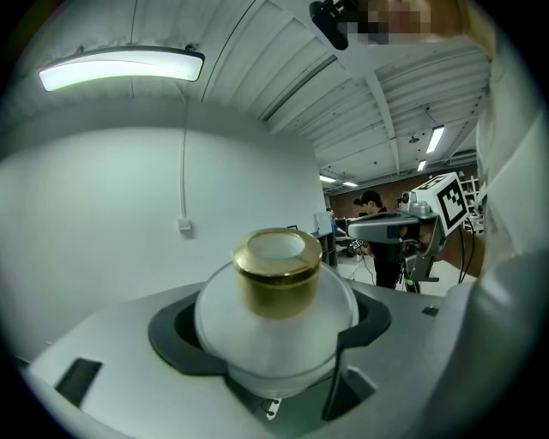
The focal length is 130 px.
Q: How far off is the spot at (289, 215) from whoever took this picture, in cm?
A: Approximately 150.9cm.
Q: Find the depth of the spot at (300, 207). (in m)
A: I'd say 1.650m.
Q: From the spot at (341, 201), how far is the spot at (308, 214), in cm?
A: They're about 388.1cm apart.
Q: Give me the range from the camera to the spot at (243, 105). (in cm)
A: 114.0cm from the camera.
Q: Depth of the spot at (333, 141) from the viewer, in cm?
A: It's roughly 206.0cm from the lens.
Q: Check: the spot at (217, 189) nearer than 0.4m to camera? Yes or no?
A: no
